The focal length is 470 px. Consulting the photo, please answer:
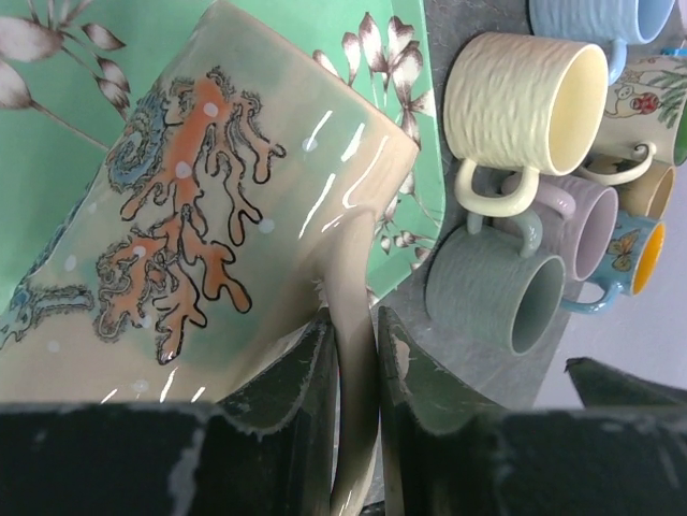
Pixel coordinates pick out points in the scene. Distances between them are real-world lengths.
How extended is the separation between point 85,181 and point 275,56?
0.13 meters

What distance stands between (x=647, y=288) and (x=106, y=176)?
76.1 cm

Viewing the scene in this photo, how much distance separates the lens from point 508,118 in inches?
12.21

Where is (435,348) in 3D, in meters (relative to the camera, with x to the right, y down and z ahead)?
(0.091, 0.090, 0.457)

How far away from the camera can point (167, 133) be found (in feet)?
0.41

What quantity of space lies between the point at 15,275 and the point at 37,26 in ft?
0.32

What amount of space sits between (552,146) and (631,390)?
0.19 m

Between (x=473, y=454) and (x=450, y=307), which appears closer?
(x=473, y=454)

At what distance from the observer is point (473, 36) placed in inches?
13.71

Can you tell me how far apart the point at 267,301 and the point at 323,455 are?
4.9 cm

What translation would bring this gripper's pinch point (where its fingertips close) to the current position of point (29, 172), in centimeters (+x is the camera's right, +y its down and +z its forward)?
(-12.8, -5.3, 3.8)

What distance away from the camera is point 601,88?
33.4 centimetres

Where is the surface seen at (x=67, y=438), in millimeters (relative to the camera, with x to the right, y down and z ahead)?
(-19, 13, 33)

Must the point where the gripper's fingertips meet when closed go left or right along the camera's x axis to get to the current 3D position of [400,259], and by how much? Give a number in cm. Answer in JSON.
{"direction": "right", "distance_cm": 4.0}

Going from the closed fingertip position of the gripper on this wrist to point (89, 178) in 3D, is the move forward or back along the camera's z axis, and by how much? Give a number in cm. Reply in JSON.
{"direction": "forward", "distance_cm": 5.3}

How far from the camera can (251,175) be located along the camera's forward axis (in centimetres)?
11.8

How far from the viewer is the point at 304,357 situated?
0.330ft

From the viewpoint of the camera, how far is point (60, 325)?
129 millimetres

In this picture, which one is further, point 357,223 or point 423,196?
point 423,196

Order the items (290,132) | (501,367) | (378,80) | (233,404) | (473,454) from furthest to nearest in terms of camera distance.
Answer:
(501,367)
(378,80)
(290,132)
(233,404)
(473,454)

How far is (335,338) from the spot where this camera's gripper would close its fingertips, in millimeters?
29

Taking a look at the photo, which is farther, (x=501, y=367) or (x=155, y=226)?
(x=501, y=367)

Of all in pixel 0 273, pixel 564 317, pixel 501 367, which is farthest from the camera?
pixel 564 317

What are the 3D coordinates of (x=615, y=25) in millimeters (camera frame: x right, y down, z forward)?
(208, -178, 344)

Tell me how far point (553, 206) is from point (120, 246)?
350mm

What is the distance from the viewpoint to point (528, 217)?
13.68 inches

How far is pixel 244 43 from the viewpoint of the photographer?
0.395 ft
